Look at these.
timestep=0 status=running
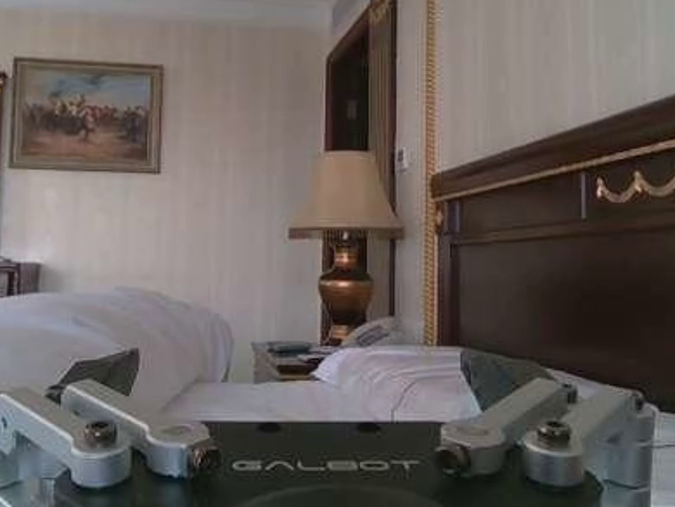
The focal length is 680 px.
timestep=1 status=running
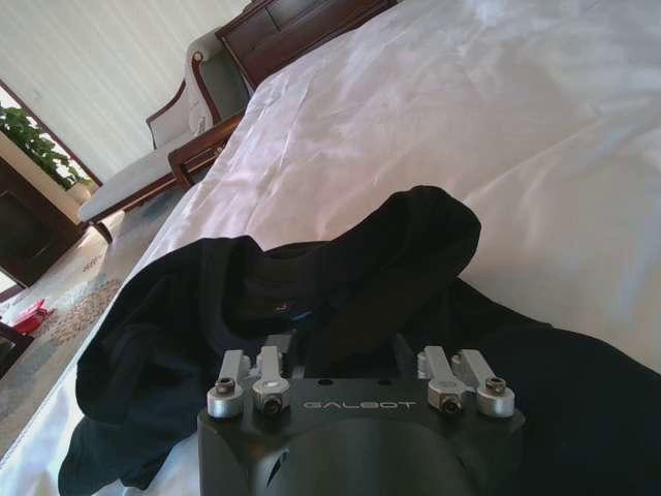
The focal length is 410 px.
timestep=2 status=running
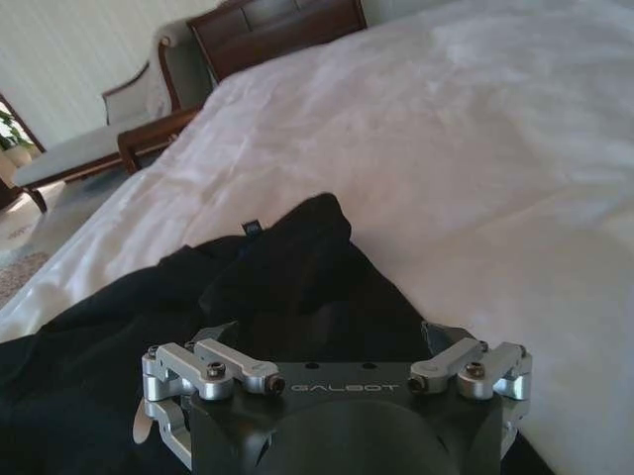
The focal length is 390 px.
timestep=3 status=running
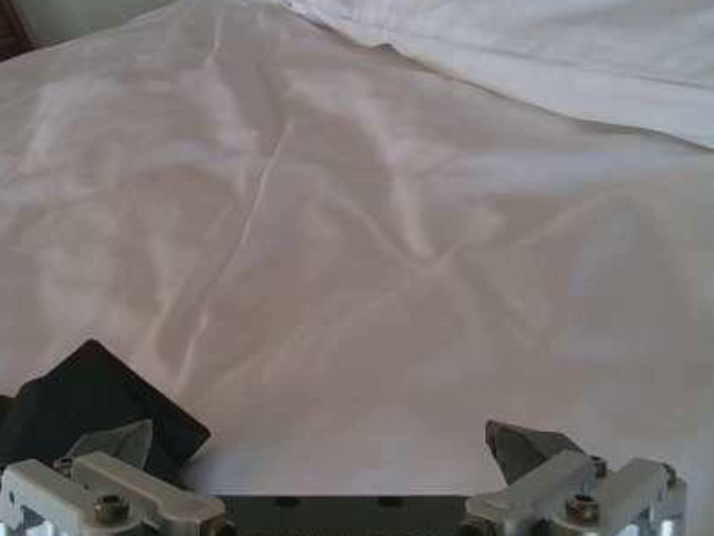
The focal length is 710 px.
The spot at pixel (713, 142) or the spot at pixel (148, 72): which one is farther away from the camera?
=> I'd go with the spot at pixel (148, 72).
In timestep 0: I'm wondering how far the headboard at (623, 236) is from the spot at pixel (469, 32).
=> Best guess: 0.99 metres.
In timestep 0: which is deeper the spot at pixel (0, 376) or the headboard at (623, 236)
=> The headboard at (623, 236), by depth.
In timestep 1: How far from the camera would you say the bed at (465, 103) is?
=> 0.50 metres or so.
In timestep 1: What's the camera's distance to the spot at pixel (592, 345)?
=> The spot at pixel (592, 345) sits about 0.20 metres away.
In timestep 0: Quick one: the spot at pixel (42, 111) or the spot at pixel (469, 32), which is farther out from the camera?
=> That's the spot at pixel (42, 111).
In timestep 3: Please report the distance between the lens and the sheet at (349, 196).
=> 0.52 metres or so.
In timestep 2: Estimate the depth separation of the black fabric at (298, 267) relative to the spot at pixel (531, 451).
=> I'd say 0.13 metres.
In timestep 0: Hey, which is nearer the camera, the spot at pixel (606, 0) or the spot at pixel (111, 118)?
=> The spot at pixel (606, 0), I think.
